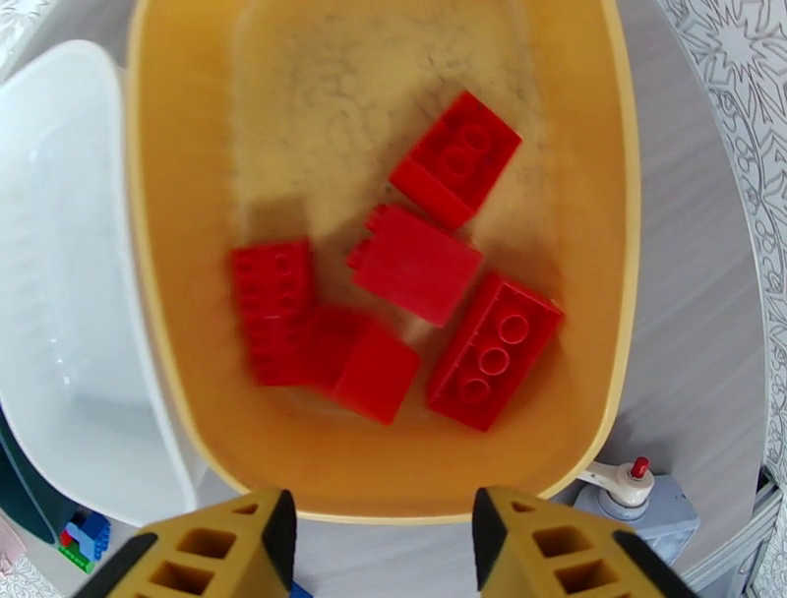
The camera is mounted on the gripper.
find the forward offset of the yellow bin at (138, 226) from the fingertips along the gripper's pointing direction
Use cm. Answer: 6.0
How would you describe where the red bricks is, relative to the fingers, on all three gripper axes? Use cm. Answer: right by 0.7, up by 3.2, forward by 7.4
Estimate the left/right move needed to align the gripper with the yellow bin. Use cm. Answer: left by 8.7
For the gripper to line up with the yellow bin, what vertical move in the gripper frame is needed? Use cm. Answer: up by 5.3
